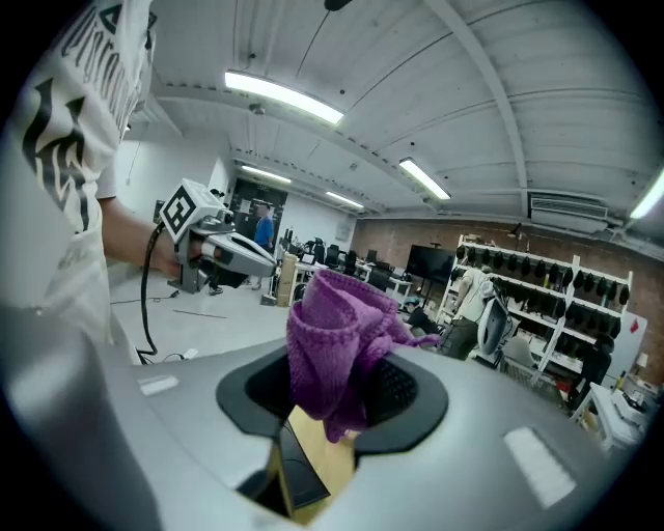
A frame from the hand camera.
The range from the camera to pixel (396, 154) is 2.177m.
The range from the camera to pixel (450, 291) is 2.566m.
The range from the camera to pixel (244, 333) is 1.644m.
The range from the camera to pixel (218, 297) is 2.172m.
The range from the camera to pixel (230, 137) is 2.423m.
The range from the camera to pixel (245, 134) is 2.328m.
